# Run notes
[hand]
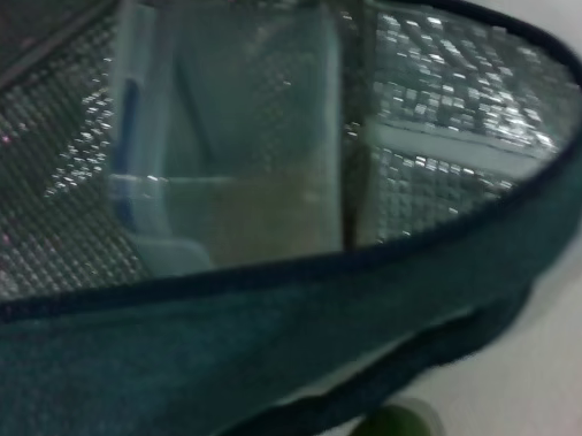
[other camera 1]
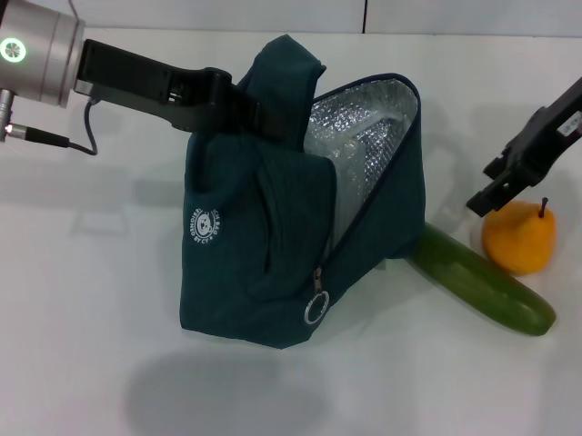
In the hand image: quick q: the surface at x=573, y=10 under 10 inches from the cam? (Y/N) N
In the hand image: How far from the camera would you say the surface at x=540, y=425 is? 10.9 inches
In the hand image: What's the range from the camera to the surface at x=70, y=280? 11.9 inches
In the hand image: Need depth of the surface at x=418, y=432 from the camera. 11.0 inches
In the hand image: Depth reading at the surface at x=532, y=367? 11.1 inches
